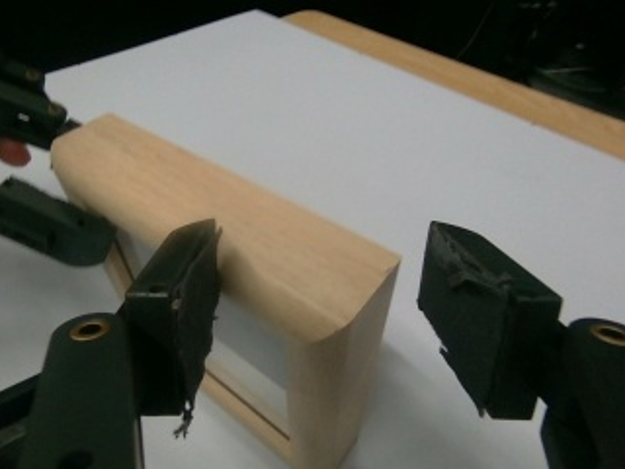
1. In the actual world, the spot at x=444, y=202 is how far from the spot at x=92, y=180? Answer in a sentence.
Measured point to point, the spot at x=444, y=202 and the spot at x=92, y=180 are 23.1cm apart.
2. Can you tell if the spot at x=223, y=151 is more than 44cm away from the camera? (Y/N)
N
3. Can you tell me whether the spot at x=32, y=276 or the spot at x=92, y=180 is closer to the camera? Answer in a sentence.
When the spot at x=32, y=276 and the spot at x=92, y=180 are compared by distance to the camera, the closer is the spot at x=92, y=180.
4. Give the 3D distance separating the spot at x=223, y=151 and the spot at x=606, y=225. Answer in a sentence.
The direct distance between the spot at x=223, y=151 and the spot at x=606, y=225 works out to 27.4cm.
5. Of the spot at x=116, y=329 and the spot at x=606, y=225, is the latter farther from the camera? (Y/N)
Y
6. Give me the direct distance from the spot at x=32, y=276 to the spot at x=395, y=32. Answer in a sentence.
The straight-line distance between the spot at x=32, y=276 and the spot at x=395, y=32 is 154.8cm.
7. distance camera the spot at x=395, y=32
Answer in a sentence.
Seen from the camera, the spot at x=395, y=32 lies at a depth of 152.5cm.
